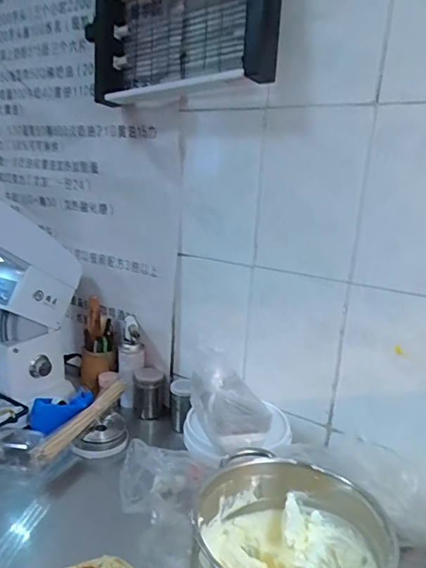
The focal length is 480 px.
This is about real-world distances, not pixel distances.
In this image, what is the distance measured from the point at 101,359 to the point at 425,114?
34.13 inches

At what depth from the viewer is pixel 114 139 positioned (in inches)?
44.90

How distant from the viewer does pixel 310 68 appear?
84.7 cm

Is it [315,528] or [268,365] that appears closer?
[315,528]

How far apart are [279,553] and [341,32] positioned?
81.4 centimetres

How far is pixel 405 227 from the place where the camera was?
81.5cm

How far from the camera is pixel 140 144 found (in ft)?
3.55

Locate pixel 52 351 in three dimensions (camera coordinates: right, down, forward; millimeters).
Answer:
(-399, 168, 1160)

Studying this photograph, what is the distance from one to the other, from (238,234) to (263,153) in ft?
0.54

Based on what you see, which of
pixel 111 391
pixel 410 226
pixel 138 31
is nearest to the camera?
pixel 410 226

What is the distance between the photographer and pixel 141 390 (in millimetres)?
1140

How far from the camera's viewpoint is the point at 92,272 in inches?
48.56

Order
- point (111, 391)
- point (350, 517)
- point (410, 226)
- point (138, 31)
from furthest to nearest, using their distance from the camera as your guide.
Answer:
1. point (111, 391)
2. point (138, 31)
3. point (410, 226)
4. point (350, 517)

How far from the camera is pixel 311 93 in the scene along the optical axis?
84.2cm

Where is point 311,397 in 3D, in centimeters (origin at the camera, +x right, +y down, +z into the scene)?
(19.8, 23.0, 96.0)

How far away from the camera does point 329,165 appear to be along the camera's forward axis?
2.834ft

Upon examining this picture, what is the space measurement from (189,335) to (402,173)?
0.56 meters

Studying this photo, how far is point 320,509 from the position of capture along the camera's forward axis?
0.65 m

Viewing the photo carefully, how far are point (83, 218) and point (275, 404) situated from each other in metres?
0.69

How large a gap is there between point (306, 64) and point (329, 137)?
13.3 cm

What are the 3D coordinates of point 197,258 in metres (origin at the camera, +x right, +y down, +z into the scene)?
(-0.035, -0.054, 1.038)

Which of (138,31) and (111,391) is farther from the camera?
(111,391)

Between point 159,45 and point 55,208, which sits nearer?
point 159,45
